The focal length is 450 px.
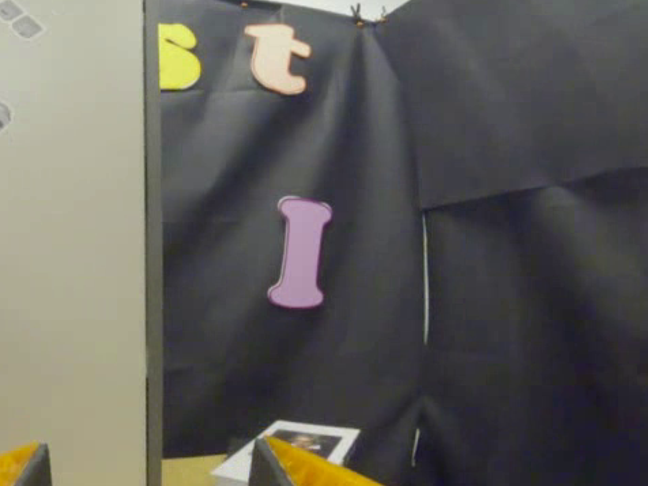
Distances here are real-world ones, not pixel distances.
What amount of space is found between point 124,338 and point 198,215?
65.9 centimetres

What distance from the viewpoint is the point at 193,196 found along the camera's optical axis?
991mm

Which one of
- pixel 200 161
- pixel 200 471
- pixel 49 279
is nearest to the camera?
pixel 49 279

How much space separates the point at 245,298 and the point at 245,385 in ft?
0.800

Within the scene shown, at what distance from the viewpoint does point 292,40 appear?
1212mm

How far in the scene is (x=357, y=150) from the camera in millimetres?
1207

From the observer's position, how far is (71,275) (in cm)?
33.9

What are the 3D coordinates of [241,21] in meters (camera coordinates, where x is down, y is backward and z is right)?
(-0.769, -1.173, -0.177)

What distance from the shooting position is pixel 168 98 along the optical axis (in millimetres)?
1021

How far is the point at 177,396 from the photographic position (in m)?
0.930

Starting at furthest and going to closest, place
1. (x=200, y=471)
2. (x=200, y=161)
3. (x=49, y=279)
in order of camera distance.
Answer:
1. (x=200, y=161)
2. (x=200, y=471)
3. (x=49, y=279)

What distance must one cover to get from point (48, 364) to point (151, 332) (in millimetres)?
113

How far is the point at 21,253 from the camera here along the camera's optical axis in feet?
0.992

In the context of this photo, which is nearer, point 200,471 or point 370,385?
point 200,471

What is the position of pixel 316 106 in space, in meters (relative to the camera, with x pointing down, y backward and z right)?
(-0.431, -1.199, 0.005)

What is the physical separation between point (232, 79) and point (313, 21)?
41.1 centimetres

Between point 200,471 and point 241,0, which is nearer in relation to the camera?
point 200,471

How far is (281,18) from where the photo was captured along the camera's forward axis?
121.7 centimetres

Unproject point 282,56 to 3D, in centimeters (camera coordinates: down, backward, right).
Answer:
(-61.5, -118.5, -7.2)

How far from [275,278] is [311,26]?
0.896 metres

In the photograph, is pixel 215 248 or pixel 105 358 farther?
pixel 215 248

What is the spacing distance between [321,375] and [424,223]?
1.762 ft

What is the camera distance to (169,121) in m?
1.013
